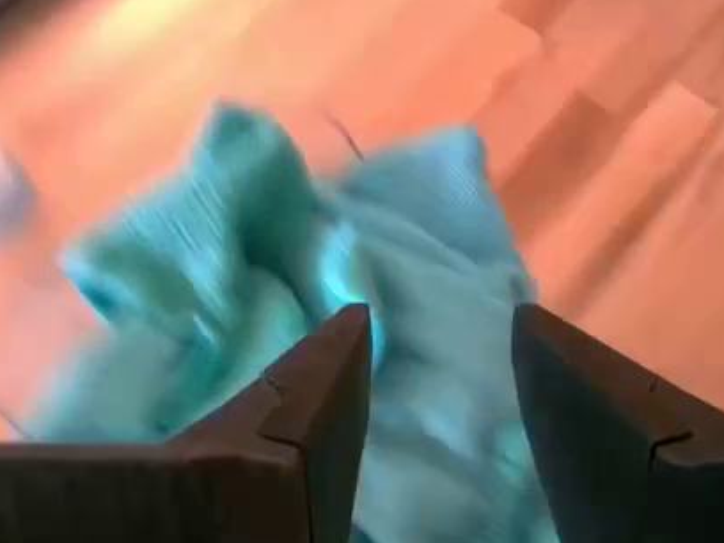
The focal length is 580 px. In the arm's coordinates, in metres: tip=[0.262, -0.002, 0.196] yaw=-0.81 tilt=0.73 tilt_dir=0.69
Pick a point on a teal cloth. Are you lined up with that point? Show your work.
Teal cloth: at (252, 245)
Going straight down, the gripper lands at: (392, 416)
Offset right in the image ≈ -0.059 m
Offset up in the image ≈ 0.053 m
Image right, in the arm's axes = (cos(yaw), sin(yaw)) = (cos(-0.81), sin(-0.81)) = (0.689, -0.724)
Image up, in the arm's axes = (-sin(yaw), cos(yaw)) = (0.724, 0.689)
Move = offset right × image right + offset up × image up = -0.059 × (0.689, -0.724) + 0.053 × (0.724, 0.689) = (-0.002, 0.079) m
Target = tip + move = (0.262, -0.002) + (-0.002, 0.079) = (0.260, 0.077) m
Length of the move = √((-0.002)² + 0.079²) = 0.079 m
Lined up (within 0.02 m)? 0.079 ≥ 0.02, so no
